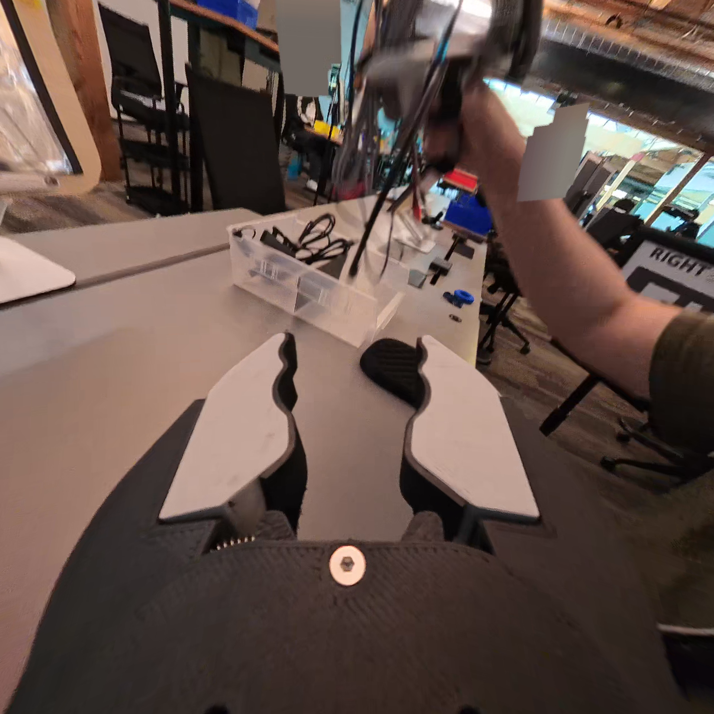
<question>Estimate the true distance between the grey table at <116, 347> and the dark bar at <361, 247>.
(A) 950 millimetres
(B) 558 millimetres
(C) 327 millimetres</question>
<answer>C</answer>
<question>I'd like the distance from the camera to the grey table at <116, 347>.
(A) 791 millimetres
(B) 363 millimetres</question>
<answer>B</answer>
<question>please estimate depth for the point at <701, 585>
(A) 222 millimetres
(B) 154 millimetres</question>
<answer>A</answer>
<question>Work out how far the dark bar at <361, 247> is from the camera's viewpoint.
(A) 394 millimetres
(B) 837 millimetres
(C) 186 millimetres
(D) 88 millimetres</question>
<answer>A</answer>
